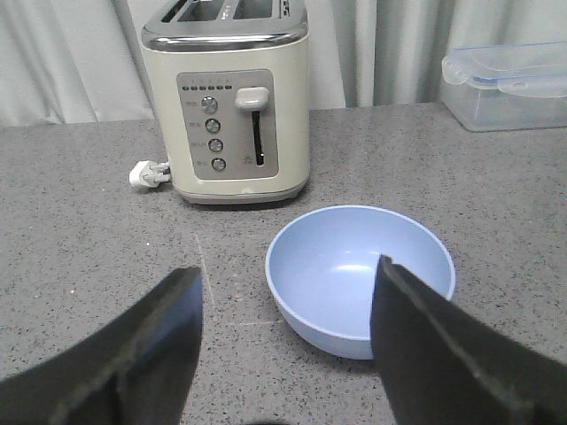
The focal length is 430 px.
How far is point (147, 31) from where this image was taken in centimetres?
37.9

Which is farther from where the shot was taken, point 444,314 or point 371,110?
point 371,110

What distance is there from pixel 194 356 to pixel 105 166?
504 millimetres

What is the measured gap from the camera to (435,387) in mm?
82

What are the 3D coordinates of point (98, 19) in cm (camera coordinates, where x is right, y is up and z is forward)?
(-24.8, 23.3, 58.6)

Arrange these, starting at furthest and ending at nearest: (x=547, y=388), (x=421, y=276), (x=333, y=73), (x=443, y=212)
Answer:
1. (x=333, y=73)
2. (x=443, y=212)
3. (x=421, y=276)
4. (x=547, y=388)

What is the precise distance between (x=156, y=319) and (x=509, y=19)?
0.71 metres

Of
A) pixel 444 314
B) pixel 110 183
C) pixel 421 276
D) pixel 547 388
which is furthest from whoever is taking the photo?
pixel 110 183

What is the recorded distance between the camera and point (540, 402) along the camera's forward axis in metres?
0.06

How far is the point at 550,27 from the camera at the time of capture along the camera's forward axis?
2.081 ft

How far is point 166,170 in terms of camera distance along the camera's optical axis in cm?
50.7

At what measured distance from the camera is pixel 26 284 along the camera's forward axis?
1.286 feet

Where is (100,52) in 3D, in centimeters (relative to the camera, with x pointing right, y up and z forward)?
(-25.7, 19.6, 61.3)

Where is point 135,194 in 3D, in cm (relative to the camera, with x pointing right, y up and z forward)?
(-17.2, -0.2, 50.3)

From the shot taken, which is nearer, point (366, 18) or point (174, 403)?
point (174, 403)

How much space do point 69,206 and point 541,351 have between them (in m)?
0.47

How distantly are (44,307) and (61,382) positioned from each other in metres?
0.35

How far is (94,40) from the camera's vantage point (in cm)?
60.3

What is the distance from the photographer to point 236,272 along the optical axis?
15.38 inches

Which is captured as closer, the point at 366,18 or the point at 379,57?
the point at 366,18

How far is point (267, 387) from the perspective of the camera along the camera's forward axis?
29.9 cm

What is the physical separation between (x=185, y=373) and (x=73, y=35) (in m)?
0.62

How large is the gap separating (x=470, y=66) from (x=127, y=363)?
0.60 m
